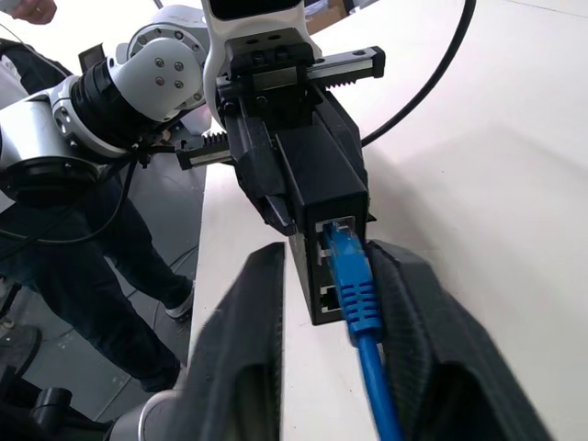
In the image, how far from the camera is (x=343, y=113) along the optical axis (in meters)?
0.136

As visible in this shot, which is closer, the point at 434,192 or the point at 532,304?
the point at 532,304

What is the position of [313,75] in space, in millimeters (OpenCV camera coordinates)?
(10, -61, 151)

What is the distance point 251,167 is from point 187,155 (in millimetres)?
59

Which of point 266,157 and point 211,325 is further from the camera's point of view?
point 266,157

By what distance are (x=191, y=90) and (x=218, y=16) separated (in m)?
0.090

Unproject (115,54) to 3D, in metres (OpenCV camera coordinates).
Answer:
(-0.109, -0.104, 0.224)

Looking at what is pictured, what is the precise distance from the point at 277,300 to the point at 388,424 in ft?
0.101

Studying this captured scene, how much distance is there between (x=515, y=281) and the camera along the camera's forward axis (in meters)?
0.179

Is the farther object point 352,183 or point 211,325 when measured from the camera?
point 352,183

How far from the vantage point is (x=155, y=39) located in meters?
0.209

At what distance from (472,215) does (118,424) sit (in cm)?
34.7

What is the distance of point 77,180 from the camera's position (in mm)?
260

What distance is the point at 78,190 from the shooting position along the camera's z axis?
0.270 meters

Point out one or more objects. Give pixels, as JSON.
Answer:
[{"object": "blue Ethernet cable", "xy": [359, 299]}]

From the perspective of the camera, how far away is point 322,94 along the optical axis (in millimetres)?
143

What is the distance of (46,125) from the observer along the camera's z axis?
0.247 meters

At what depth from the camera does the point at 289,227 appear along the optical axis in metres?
0.107
